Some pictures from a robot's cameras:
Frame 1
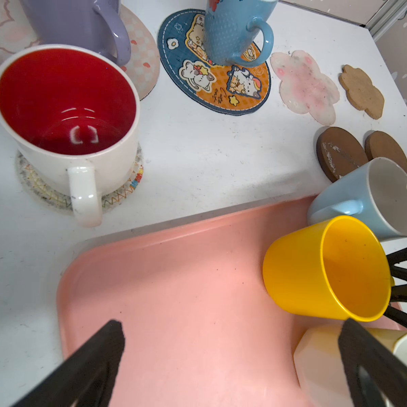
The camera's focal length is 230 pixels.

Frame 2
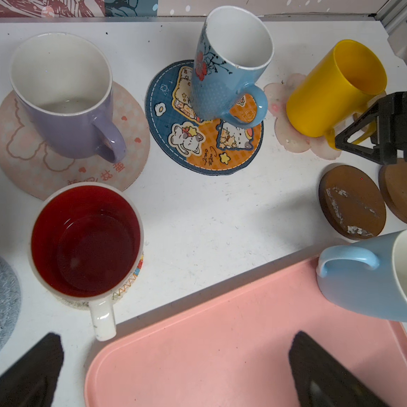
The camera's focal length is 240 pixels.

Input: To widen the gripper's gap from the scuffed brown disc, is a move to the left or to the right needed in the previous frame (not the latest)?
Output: left
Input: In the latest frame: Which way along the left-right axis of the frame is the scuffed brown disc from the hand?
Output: right
